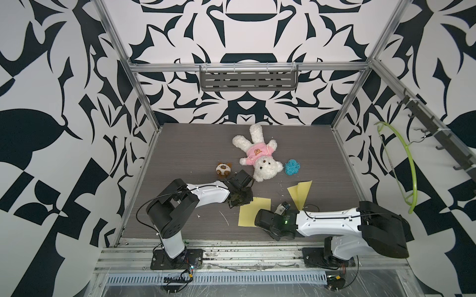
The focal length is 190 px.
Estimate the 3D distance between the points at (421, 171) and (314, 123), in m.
0.652
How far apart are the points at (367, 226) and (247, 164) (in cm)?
61.0
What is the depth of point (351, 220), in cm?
46.9
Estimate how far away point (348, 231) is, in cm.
46.7
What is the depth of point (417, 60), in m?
0.711
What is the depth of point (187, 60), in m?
0.929
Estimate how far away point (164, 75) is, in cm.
98.9
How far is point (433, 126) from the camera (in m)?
0.612
